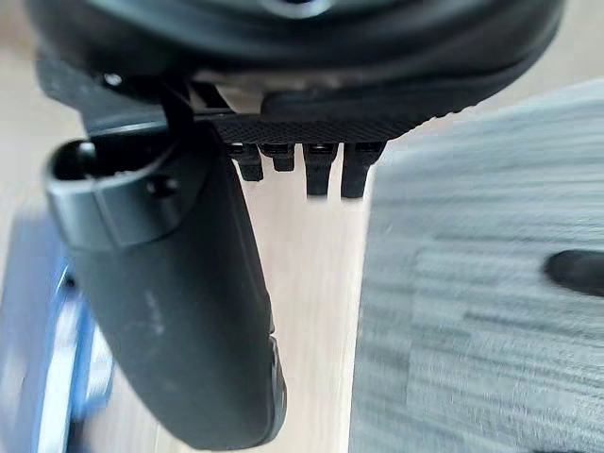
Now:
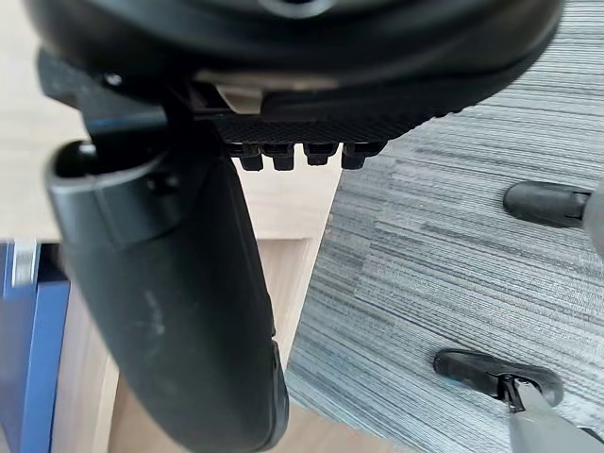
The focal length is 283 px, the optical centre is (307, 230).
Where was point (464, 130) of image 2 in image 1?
[481, 213]
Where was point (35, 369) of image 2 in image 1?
out of view
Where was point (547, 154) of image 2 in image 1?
[575, 225]
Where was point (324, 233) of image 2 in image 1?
[357, 335]
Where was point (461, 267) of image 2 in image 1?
[522, 358]
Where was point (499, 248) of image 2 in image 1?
[558, 332]
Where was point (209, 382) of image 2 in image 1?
on the gripper
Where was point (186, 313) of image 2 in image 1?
on the gripper
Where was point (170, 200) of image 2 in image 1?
on the gripper
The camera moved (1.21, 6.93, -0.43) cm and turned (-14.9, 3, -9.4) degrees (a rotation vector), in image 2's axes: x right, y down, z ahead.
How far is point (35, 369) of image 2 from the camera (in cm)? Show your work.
In image 1: out of view, so can't triangulate
Estimated depth ~ 37.9 cm
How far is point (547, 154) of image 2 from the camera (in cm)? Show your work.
In image 1: (575, 225)
Lens distortion: small
Corrected for the turn = (575, 225) rotated by (14.9, -3, 9.4) degrees = (556, 194)
Shift in y = 194 - 154 = 40 px
Pixels from centre = 194 - 230 = -36 px
Depth = (focal length * move down - pixels from centre * move ahead) / shift = (283 * 6.93 - (-36) * (-0.43)) / 40 = (1961.19 - 15.48) / 40 = 1945.71 / 40 = 48.6 cm
